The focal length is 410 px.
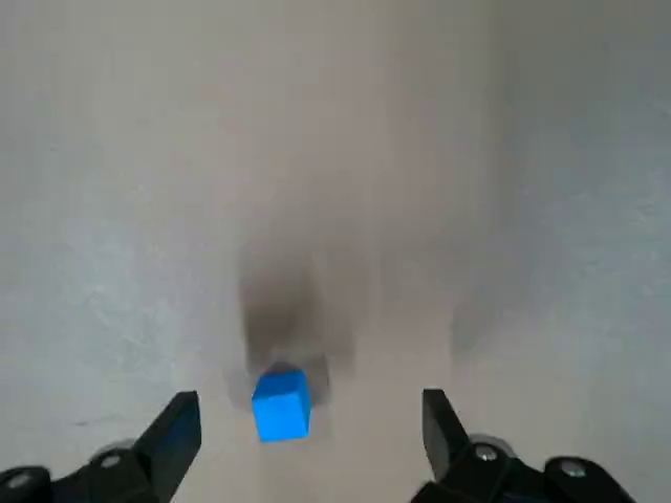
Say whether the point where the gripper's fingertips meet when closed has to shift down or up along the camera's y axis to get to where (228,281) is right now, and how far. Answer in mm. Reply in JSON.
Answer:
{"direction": "up", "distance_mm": 43}

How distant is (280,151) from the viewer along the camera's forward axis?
163mm

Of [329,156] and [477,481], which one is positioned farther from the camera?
[329,156]

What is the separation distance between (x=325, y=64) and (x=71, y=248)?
128 mm

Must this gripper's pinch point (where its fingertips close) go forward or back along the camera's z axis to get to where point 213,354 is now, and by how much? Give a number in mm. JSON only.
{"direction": "forward", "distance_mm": 21}

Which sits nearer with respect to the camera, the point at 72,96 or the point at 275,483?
the point at 72,96

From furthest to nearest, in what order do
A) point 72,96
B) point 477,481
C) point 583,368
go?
point 583,368, point 72,96, point 477,481

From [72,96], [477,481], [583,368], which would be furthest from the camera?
[583,368]

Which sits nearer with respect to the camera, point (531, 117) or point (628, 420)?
point (531, 117)

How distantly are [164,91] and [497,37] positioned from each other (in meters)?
0.132

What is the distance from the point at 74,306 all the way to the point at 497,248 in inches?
7.13

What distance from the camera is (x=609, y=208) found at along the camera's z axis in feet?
0.561

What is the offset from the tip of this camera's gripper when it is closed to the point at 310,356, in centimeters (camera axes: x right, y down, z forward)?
(-0.3, -0.9, 2.3)

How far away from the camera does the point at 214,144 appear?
16.2 centimetres

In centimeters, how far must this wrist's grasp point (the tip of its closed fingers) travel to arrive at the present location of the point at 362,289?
4.7

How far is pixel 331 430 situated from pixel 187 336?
0.254 ft

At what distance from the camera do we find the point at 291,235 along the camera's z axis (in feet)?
0.555

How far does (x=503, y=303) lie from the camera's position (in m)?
0.177

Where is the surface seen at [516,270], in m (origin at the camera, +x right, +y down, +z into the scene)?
(0.077, 0.008, 0.175)

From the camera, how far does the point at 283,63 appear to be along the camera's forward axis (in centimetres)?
15.8

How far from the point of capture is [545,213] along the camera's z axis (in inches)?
6.72

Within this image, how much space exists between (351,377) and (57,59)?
0.572 ft

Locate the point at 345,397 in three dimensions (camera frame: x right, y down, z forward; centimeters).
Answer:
(0.4, 6.5, 18.2)

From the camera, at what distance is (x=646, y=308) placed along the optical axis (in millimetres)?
179

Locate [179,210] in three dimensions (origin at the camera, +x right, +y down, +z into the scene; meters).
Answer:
(-0.064, -0.018, 0.166)

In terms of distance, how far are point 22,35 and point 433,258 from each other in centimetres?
18.1

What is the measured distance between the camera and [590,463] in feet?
0.298
